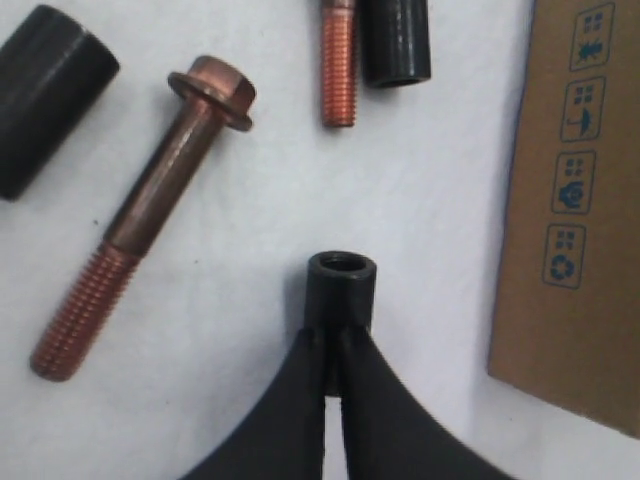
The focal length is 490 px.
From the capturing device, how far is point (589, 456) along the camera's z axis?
0.200 m

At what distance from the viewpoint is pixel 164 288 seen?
11.8 cm

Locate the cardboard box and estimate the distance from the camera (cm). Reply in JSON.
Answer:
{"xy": [570, 200], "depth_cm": 14.6}

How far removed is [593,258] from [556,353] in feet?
0.100

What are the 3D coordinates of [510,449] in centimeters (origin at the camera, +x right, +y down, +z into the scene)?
(6.6, 8.3, 17.8)

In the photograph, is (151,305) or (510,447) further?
(510,447)

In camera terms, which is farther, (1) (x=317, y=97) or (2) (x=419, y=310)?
(2) (x=419, y=310)

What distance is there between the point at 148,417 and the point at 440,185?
0.340 feet

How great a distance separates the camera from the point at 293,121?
0.130 metres

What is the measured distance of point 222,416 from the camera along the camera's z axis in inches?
4.98

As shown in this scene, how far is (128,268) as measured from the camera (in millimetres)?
105

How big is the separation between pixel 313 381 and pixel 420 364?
72 mm

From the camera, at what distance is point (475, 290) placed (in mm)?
164

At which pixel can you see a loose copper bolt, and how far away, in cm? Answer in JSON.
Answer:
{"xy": [151, 210], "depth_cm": 10.5}

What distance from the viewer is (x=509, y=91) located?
16.5 cm

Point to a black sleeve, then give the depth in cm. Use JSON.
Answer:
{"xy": [341, 282], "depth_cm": 11.5}

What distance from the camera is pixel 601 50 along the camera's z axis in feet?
0.465

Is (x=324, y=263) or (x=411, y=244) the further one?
(x=411, y=244)

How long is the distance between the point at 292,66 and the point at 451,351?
0.102 m

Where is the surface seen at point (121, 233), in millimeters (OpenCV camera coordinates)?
(-43, 3, 103)
